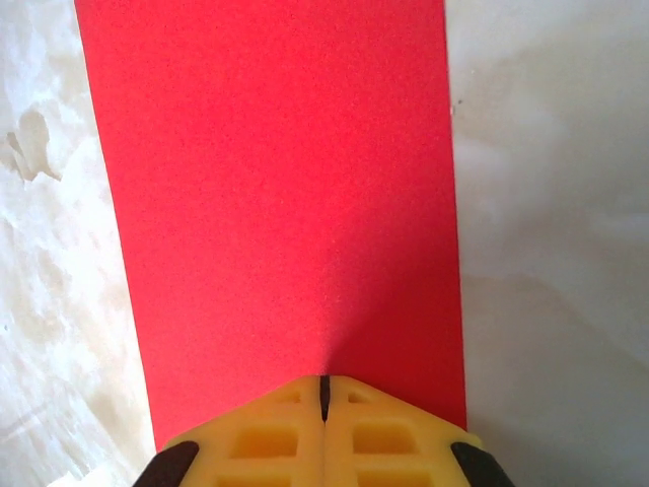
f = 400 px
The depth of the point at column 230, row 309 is 10.8 centimetres.
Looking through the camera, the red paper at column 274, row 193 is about 9.1 centimetres away.
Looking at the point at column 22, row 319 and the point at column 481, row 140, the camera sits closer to the point at column 481, row 140.
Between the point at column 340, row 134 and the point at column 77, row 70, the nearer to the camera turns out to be the point at column 340, row 134.
